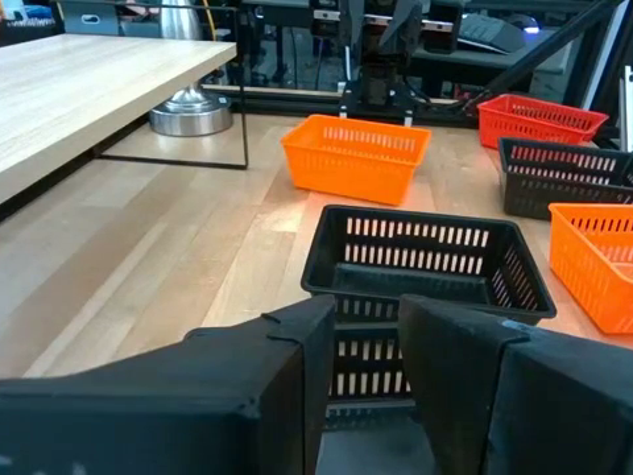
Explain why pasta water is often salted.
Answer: Salting the water seasons the pasta as it cooks.
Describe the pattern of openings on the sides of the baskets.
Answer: Rows of narrow vertical slots
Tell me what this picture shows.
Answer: A dark gripper points toward several plastic baskets on a wooden surface, with a raised wooden board to the left and equipment in the background.
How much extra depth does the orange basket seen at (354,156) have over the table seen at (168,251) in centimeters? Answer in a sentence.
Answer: Along the optical axis, the orange basket seen at (354,156) is offset behind the table seen at (168,251) by 7.3 cm.
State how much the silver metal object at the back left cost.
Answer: I can't tell its cost from the photo.
